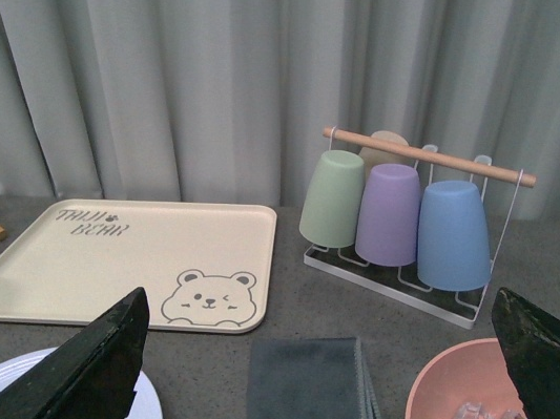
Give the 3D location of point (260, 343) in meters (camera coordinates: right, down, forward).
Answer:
(-0.022, 0.147, 0.459)

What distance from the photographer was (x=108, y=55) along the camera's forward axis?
1.940 ft

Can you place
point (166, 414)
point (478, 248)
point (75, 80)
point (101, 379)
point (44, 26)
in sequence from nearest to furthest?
point (101, 379)
point (166, 414)
point (478, 248)
point (44, 26)
point (75, 80)

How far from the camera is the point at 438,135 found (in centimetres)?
68.6

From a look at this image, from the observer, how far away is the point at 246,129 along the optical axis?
65.6 centimetres

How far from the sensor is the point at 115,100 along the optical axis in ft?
2.064

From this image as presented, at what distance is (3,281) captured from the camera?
551mm

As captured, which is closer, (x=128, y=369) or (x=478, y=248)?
(x=128, y=369)

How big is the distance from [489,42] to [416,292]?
1.206 ft

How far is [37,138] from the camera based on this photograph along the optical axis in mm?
699

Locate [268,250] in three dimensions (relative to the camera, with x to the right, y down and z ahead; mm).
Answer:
(-17, 60, 612)

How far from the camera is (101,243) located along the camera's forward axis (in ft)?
2.066

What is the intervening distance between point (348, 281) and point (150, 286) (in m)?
0.261

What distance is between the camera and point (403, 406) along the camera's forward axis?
15.88 inches

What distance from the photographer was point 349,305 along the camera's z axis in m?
0.525

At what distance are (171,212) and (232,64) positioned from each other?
0.266m

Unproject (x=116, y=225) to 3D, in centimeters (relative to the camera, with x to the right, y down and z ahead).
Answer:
(-26.3, 2.5, 67.0)

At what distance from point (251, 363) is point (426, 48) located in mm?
490

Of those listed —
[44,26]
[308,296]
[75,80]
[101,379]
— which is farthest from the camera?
[75,80]

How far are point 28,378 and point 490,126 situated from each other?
0.716m

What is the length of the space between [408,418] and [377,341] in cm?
18.5

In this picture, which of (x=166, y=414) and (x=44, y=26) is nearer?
(x=166, y=414)
